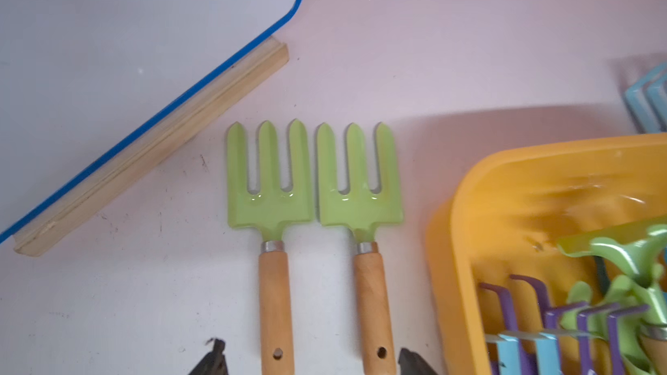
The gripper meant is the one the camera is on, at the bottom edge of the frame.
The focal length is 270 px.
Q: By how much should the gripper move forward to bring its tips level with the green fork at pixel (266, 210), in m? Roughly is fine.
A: That'd be 0.13 m.
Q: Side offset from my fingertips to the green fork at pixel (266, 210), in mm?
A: About 34 mm to the left.
